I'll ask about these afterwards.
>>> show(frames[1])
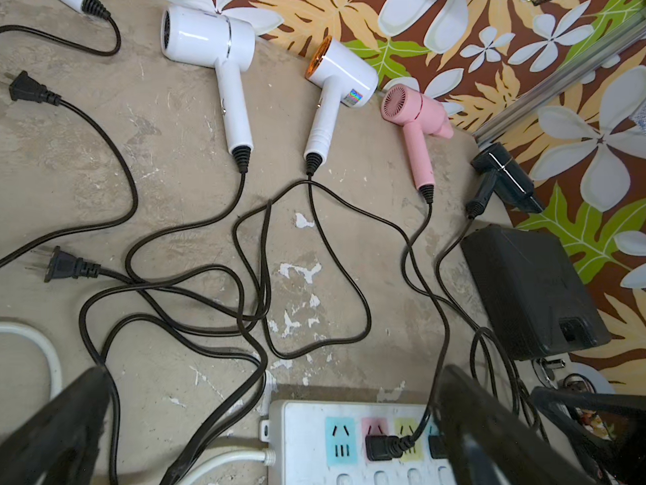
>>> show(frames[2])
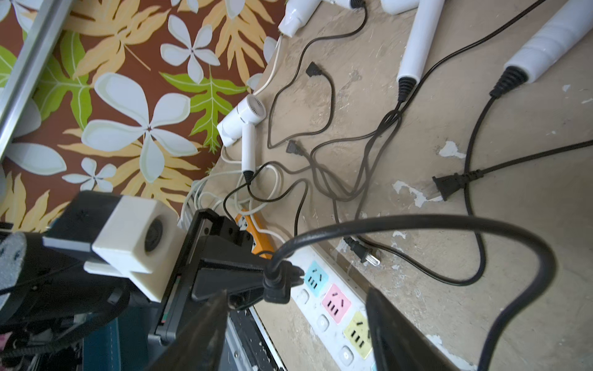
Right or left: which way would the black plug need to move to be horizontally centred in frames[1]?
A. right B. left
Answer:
A
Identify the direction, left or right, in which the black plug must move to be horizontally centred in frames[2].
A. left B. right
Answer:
A
